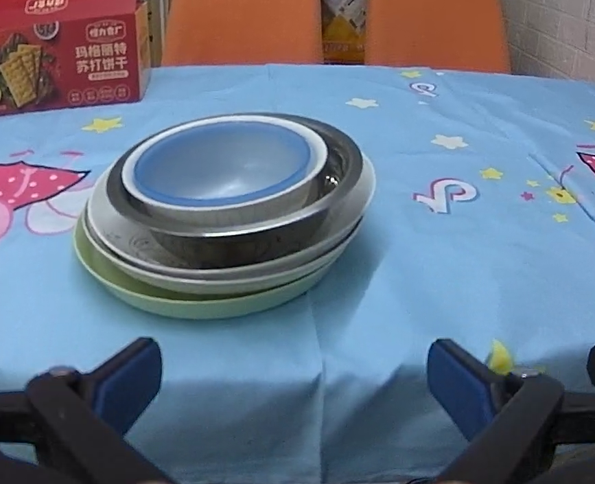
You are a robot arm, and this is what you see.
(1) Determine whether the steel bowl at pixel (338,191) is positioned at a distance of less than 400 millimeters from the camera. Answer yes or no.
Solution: yes
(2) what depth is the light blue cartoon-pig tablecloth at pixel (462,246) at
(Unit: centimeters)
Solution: 32.9 centimeters
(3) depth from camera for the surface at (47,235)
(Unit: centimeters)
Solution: 32.7 centimeters
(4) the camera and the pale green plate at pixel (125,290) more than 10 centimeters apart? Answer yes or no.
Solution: yes
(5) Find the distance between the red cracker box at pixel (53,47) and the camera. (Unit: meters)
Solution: 0.517 meters
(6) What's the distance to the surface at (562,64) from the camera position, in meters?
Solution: 1.094 meters
